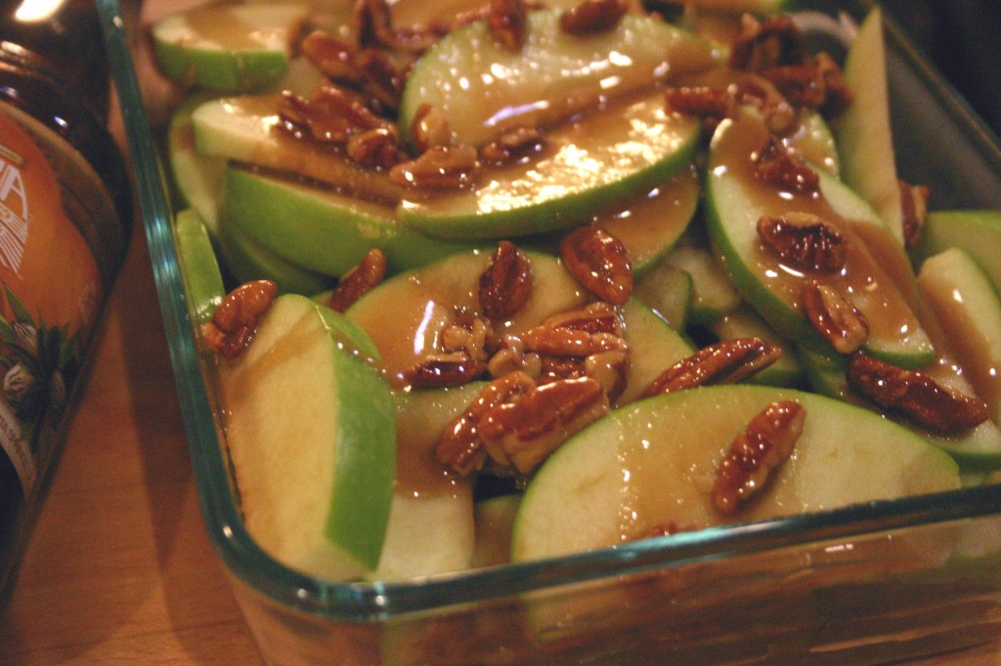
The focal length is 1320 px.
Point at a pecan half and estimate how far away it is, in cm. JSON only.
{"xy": [915, 395], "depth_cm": 24.1}
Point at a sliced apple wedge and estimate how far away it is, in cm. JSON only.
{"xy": [689, 460], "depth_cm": 22.4}
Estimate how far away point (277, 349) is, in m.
0.23
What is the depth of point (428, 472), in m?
0.23
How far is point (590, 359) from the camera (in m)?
0.23
